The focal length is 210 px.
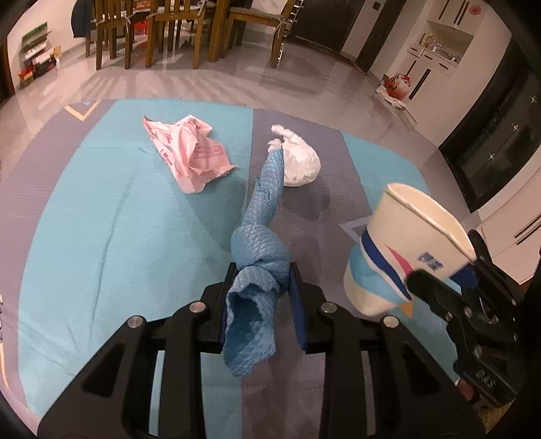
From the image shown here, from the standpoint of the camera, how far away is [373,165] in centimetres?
33.0

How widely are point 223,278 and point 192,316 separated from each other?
10.5 cm

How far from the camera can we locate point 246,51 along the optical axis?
146.1 centimetres

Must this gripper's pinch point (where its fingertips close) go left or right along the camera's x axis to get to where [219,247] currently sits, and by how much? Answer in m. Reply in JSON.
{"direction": "left", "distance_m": 0.040}

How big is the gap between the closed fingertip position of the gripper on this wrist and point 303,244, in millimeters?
91

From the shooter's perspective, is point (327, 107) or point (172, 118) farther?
point (327, 107)

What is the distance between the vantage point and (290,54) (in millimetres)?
1728

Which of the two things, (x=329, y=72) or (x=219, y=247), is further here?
(x=329, y=72)

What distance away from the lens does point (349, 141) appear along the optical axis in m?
0.347

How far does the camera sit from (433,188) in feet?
3.439

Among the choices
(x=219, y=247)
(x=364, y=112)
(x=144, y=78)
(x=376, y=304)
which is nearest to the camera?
(x=376, y=304)

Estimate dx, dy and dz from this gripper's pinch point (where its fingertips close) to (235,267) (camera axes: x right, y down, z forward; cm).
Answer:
(-1.4, -0.9, -2.6)

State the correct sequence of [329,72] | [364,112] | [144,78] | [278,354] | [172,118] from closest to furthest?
[278,354] < [172,118] < [144,78] < [364,112] < [329,72]

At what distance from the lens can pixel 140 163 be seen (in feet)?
0.683

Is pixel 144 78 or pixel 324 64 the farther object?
pixel 324 64

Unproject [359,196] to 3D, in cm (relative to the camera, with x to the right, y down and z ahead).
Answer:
(13.9, -3.2, 27.6)

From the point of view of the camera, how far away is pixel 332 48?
112.56 inches

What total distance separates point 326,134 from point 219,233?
263 mm

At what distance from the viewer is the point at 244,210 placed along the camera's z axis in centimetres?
21.5

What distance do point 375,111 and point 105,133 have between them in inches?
71.75

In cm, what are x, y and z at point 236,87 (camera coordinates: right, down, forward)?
(-14.8, -72.5, 98.8)

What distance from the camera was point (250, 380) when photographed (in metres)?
0.131

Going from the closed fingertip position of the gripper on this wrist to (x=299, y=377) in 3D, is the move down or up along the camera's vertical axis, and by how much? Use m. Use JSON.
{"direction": "down", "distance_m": 0.103}

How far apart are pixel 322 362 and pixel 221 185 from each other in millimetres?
208

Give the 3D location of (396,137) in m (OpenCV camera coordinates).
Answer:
(1.005, -0.602, 1.245)

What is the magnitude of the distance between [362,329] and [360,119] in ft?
4.777

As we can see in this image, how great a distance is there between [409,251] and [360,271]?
0.116ft
